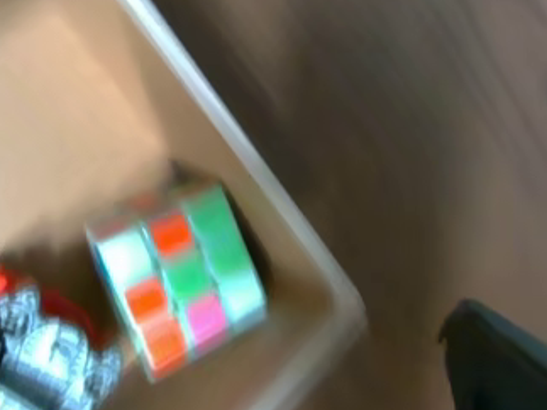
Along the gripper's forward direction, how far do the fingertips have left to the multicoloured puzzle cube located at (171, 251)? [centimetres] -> About 10.8 cm along the axis.
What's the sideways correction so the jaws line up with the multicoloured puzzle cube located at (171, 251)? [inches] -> It's 0.7 in to the left.
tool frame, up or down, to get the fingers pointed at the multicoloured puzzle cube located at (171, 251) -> Move the gripper down.
